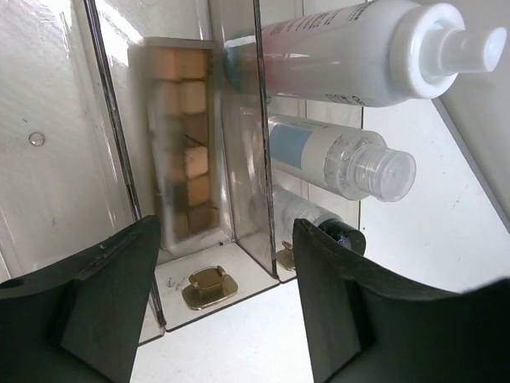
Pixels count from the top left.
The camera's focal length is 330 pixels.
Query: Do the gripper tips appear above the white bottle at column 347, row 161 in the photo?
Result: No.
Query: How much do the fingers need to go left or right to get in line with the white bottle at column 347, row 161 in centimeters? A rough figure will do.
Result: Right by 6 centimetres.
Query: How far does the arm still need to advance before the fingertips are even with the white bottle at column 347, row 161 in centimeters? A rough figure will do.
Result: 4 centimetres.
